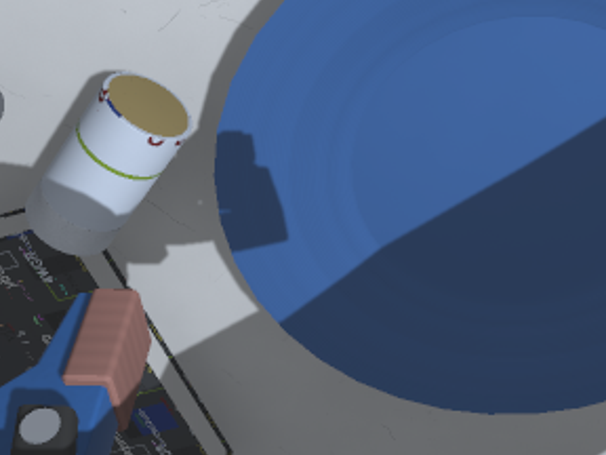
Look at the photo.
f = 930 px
Query: Estimate how far from the lens the point at x=316, y=72 is.
Options: 314 millimetres | 172 millimetres
Result: 314 millimetres
Query: i need the depth for the plate located at x=524, y=148
Options: 151 millimetres | 333 millimetres | 731 millimetres
Result: 333 millimetres
Query: Check: the battery located at x=108, y=163 nearer than 100 millimetres to camera?
Options: No | Yes
Result: No
Query: Find the distance between the point at x=120, y=422 and the camera.
Options: 29 millimetres | 131 millimetres | 62 millimetres
Result: 131 millimetres
Query: How far is the point at x=329, y=161 from me, looking through this camera?
Options: 83 millimetres | 133 millimetres | 213 millimetres | 341 millimetres
Result: 341 millimetres
Query: What's the z-distance of the point at x=459, y=110 from the camera?
Options: 160 millimetres | 326 millimetres
Result: 326 millimetres
